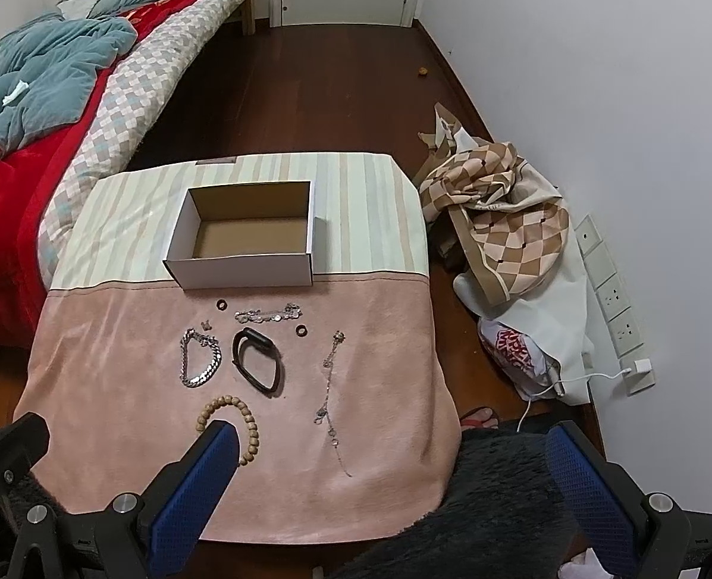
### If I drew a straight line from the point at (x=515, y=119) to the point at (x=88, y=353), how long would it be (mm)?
around 1266 mm

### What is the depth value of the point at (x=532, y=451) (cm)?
around 30.2 cm

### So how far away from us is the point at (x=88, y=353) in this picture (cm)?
around 38.8 cm

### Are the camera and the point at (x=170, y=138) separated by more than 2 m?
no

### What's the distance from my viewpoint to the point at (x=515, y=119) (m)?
around 1.041 m

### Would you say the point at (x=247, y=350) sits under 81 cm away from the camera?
yes

